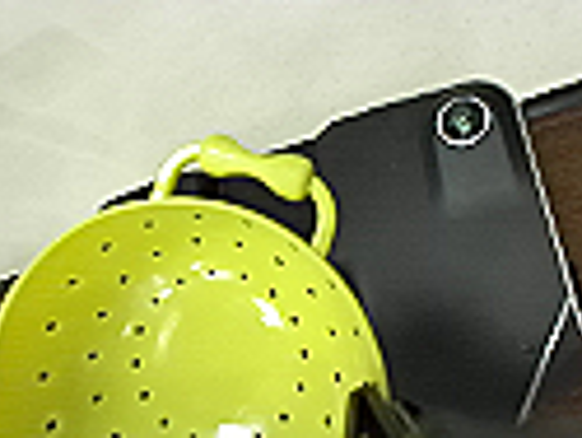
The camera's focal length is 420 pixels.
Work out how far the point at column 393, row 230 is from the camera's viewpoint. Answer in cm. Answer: 43.8
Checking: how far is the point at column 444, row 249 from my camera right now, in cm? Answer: 40.8
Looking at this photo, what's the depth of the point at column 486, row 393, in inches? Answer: 13.9
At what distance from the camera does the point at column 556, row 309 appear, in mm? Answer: 348
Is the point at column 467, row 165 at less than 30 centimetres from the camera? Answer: No
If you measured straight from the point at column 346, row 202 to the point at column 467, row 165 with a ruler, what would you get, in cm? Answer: 13.4
